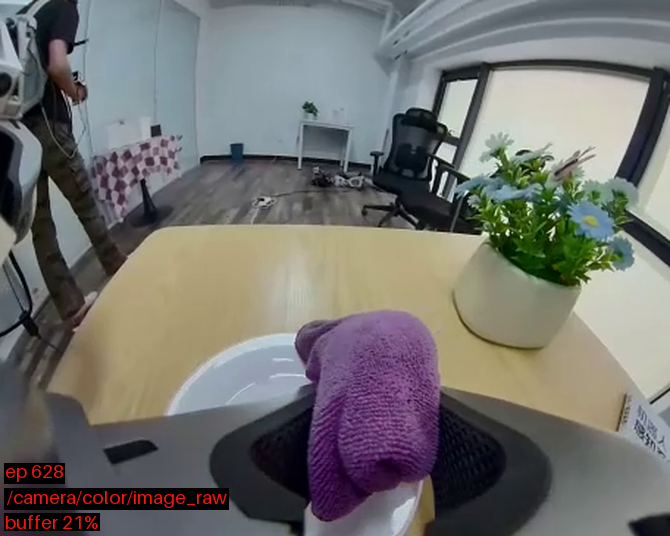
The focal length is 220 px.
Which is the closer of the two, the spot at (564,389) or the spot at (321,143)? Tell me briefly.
Looks like the spot at (564,389).

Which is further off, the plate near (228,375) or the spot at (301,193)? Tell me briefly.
Farther: the spot at (301,193)

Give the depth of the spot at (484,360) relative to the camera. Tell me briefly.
Maybe 0.5 feet.

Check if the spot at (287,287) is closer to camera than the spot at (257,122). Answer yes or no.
Yes.

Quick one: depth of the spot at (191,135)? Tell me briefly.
Estimated at 10.5 feet.

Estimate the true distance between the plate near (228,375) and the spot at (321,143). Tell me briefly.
Close to 13.4 feet.

